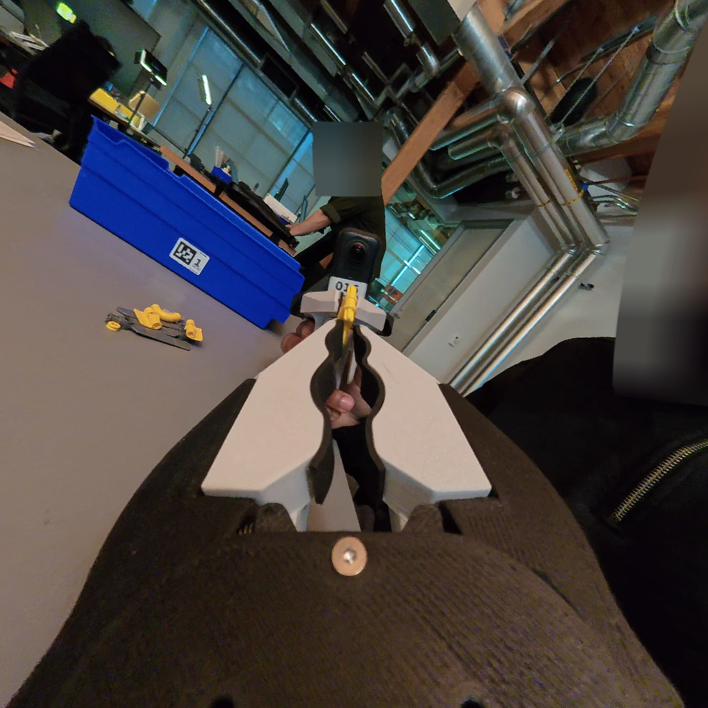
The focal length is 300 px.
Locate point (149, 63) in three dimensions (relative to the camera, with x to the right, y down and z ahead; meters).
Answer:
(-1.927, -2.734, 2.800)

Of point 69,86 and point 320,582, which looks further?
point 69,86

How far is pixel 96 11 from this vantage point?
3.713 m

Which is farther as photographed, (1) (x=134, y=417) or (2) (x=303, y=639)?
(1) (x=134, y=417)

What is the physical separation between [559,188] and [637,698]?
314.7 centimetres

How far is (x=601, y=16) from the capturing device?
2139 millimetres

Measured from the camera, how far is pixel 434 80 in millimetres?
3191

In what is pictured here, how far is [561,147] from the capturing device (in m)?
2.317

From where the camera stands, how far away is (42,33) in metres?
2.239

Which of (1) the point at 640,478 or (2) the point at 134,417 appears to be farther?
(1) the point at 640,478

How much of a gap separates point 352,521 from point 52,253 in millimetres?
331

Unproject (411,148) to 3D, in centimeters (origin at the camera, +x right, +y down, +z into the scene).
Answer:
(51.1, -183.6, 264.8)

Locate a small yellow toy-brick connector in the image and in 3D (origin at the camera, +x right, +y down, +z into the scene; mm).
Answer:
[347, 306], at (-3, -24, 150)

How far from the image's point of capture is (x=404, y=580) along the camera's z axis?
0.155ft

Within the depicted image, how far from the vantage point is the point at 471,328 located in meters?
3.199

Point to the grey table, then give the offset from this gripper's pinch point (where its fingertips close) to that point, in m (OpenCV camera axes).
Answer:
(76, 402), offset (-0.145, 0.040, 0.003)

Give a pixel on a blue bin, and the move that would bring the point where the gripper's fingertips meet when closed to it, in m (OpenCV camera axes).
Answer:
[172, 226], offset (-0.228, -0.146, 0.221)

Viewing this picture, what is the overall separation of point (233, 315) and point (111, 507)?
1.054 feet

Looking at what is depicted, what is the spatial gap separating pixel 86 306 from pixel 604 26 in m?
3.678

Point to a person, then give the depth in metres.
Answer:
(356, 218), 1.949 metres

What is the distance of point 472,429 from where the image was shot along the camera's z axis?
3.11 inches
